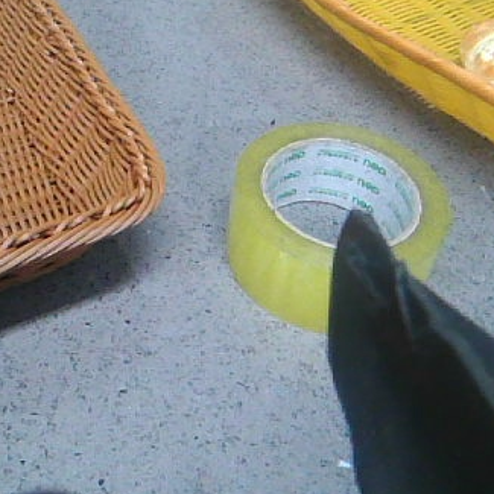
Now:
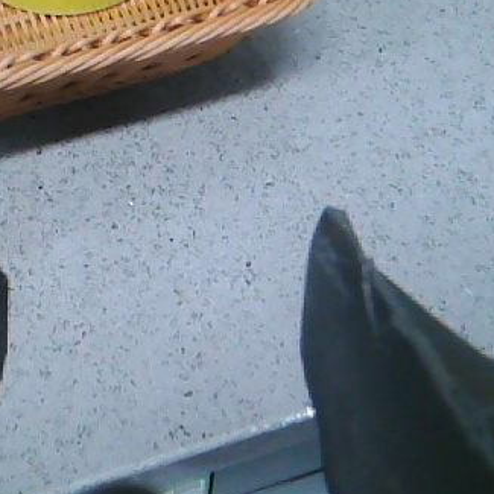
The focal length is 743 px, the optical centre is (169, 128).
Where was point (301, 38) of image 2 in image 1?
[152, 238]
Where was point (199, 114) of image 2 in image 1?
[53, 322]
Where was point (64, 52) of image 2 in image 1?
out of view
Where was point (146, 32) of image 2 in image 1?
out of view
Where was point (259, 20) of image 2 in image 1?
[103, 231]
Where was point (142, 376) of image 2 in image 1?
out of view
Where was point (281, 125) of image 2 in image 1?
[134, 328]
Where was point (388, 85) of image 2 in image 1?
[233, 281]
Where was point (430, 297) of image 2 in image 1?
out of view
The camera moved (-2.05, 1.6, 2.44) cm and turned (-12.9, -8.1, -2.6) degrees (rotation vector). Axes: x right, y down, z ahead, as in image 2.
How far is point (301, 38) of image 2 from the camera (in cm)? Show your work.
Same point in image 1: (152, 238)
Lens distortion: small
Without the rotation = (152, 238) rotated by (12.9, 8.1, 2.6) degrees = (256, 71)
Disparity in x = 256 - 301 = -45 px
Pixels from centre = 256 - 169 = 87 px
Depth = (focal length * move right - pixels from centre * move ahead) / disparity = (743 * (-2.05) - 87 * 2.44) / (-45) = (-1523.15 - 212.28) / (-45) = -1735.43 / (-45) = 38.6 cm
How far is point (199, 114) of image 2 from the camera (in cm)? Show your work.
Same point in image 1: (53, 322)
Lens distortion: small
Without the rotation = (53, 322) rotated by (12.9, 8.1, 2.6) degrees = (157, 146)
Disparity in x = 157 - 199 = -42 px
Pixels from centre = 157 - 169 = -12 px
Depth = (focal length * move right - pixels from centre * move ahead) / disparity = (743 * (-2.05) - (-12) * 2.44) / (-42) = (-1523.15 - (-29.28)) / (-42) = -1493.87 / (-42) = 35.6 cm
